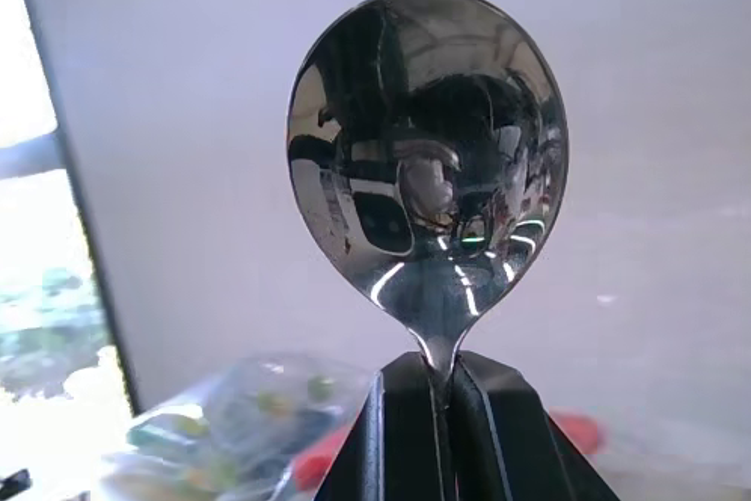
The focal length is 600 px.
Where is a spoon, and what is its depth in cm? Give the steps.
Location: (427, 122)
Edges: (335, 23), (524, 274)
Apparent span = sqrt((524 - 335)^2 + (274 - 23)^2) = 314 px
Physical span ≈ 5.3 cm
Depth = focal length * physical span / apparent span = 600 * 5.3 / 314 = 10.1 cm
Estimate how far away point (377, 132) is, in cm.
9.9
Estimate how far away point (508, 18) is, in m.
0.093
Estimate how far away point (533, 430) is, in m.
0.071
